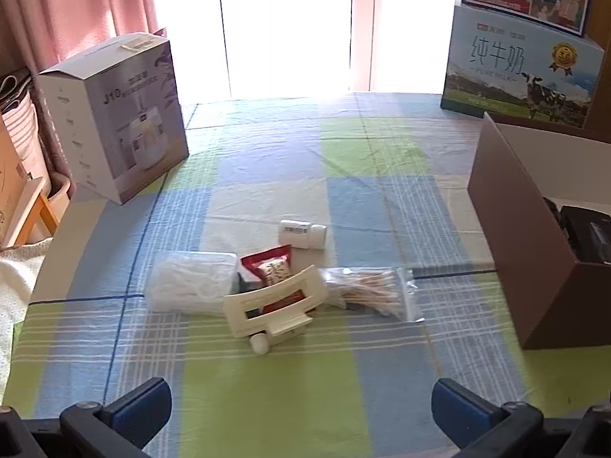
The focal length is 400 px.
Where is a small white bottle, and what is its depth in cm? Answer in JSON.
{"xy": [302, 234], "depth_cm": 39.6}
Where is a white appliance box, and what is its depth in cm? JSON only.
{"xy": [116, 115], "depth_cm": 39.5}
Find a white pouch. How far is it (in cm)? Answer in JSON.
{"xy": [193, 282], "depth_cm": 35.8}
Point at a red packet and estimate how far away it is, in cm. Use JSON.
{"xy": [271, 272], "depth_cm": 36.0}
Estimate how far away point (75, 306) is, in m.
0.37
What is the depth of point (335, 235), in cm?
42.6
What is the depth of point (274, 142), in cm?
55.6
